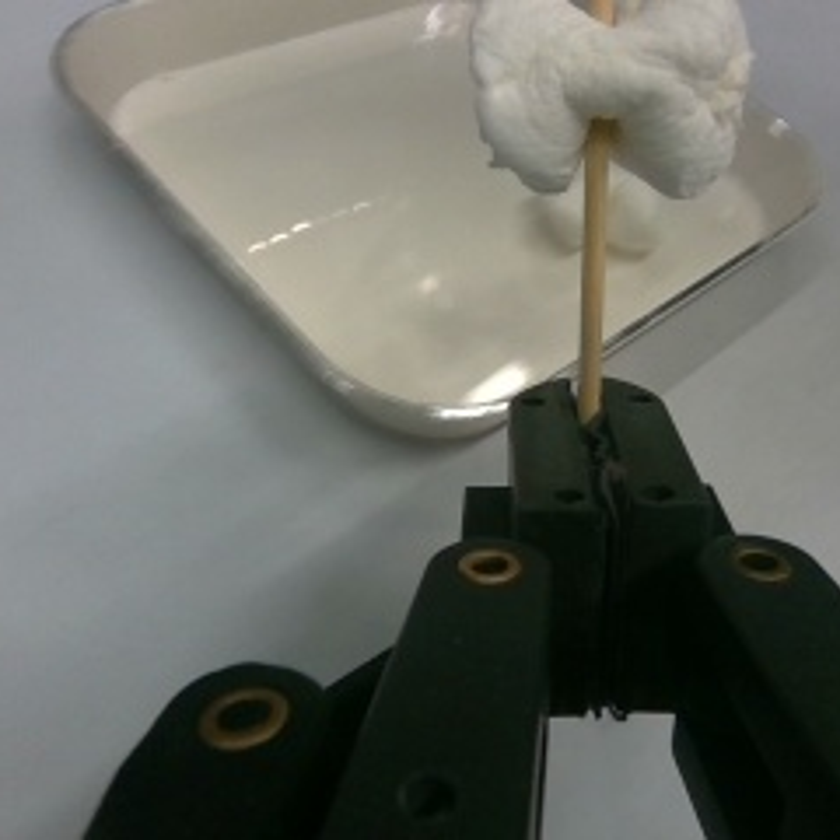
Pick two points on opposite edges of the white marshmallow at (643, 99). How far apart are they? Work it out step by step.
Actual size ~ 3.9 cm
Edges: (477, 99), (740, 99)
Size in the image = 740 - 477 = 263 px
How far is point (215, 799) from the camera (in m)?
0.050
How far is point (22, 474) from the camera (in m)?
0.134
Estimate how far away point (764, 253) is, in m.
0.204
